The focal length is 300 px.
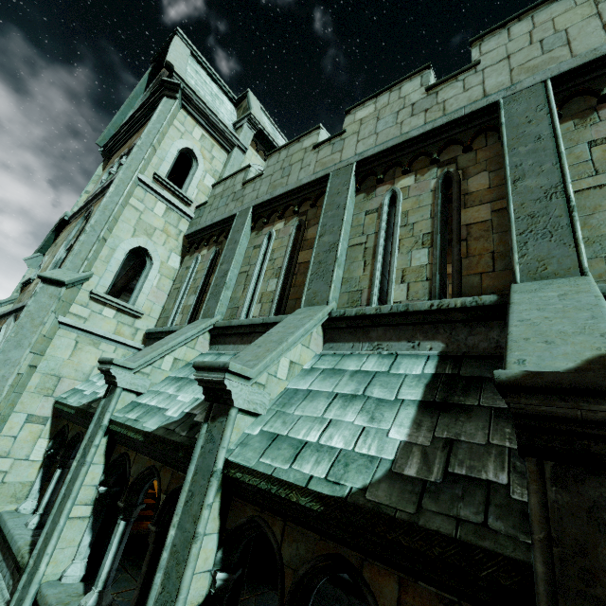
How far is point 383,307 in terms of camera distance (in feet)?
14.8

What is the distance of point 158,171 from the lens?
10078mm

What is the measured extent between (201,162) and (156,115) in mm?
1935

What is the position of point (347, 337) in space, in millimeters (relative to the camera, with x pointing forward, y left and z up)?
(4863, -707, -555)

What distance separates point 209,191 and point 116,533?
10567mm

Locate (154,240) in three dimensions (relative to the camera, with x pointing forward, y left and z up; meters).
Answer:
(9.77, 4.78, 2.00)

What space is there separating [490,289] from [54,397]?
9527 millimetres

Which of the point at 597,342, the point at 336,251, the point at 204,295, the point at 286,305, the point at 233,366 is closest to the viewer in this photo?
the point at 597,342

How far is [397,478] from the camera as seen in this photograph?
239 cm

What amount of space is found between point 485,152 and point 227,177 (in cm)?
810

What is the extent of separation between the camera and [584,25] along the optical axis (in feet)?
14.9

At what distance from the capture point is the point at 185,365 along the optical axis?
255 inches

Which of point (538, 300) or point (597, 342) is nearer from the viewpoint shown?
point (597, 342)

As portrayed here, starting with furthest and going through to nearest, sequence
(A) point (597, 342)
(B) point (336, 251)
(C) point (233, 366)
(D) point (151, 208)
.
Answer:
(D) point (151, 208)
(B) point (336, 251)
(C) point (233, 366)
(A) point (597, 342)

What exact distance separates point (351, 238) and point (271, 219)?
2928mm

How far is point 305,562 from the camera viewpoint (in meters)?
2.66

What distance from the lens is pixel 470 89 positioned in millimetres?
5371

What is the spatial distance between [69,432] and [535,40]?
11696 millimetres

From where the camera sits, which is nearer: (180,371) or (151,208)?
(180,371)

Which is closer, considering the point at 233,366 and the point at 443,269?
the point at 233,366

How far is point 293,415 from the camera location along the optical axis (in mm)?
3607

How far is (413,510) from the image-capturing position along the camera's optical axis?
2.13m

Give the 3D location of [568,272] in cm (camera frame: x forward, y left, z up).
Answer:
(326, -285, 33)
